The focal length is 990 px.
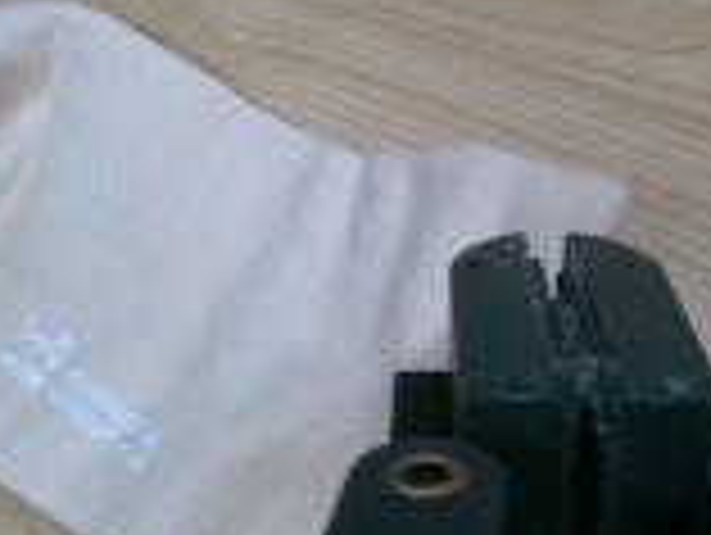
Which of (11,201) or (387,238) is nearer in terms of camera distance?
(387,238)

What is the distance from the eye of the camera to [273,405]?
0.548 feet

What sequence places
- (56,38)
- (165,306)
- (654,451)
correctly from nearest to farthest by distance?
(654,451) < (165,306) < (56,38)

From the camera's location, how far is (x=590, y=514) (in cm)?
8.0

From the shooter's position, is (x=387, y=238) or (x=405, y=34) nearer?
(x=387, y=238)

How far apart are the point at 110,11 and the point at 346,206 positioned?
0.258 ft

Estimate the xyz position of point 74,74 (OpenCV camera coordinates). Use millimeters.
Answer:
(-55, -38, 201)

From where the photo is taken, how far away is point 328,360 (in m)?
0.168

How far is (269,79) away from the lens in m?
0.200

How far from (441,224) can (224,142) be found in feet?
0.150

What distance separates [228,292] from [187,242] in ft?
0.043

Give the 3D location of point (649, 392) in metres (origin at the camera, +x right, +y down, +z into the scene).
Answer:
(0.023, 0.010, 0.074)

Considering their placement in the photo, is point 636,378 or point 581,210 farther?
point 581,210

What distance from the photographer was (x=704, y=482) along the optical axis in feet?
0.233

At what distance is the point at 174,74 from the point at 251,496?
0.085 meters

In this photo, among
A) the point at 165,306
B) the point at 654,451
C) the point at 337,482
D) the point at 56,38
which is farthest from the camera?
the point at 56,38

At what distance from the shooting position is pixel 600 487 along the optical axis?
0.255ft

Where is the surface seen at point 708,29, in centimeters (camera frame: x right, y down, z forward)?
(6.7, -4.5, 18.0)

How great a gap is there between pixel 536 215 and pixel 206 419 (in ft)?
0.217

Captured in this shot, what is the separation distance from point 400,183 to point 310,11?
4.9 cm

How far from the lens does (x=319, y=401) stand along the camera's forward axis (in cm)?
16.6

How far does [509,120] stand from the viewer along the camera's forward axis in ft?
0.596

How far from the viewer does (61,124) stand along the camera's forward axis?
7.88 inches
